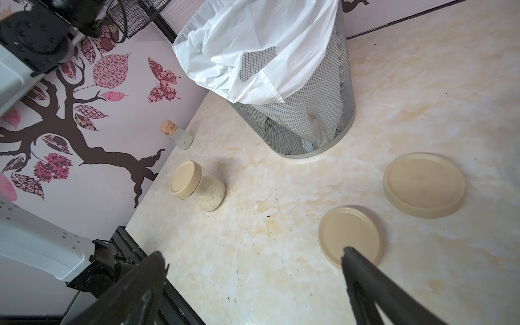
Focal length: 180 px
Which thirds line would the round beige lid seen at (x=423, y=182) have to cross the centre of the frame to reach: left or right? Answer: left
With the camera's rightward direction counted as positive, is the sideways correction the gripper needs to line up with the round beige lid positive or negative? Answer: positive
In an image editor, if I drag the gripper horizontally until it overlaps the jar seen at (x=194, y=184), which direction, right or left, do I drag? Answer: left
